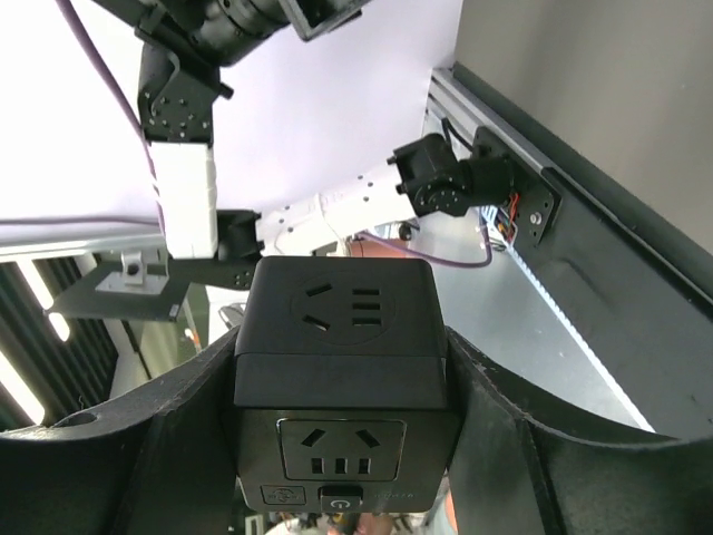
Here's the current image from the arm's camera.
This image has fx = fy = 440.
The surface at (185, 127) sits thirty-seven centimetres from the camera.
The surface at (187, 84) sits thirty-three centimetres from the camera.
The surface at (432, 32) sits seventy-three centimetres from the camera.
The surface at (363, 339) sits eleven centimetres from the camera.
The surface at (272, 162) sits eighty-three centimetres from the camera.
The surface at (436, 242) sits eighty-four centimetres from the camera.
The surface at (606, 182) is at a depth of forty-two centimetres.
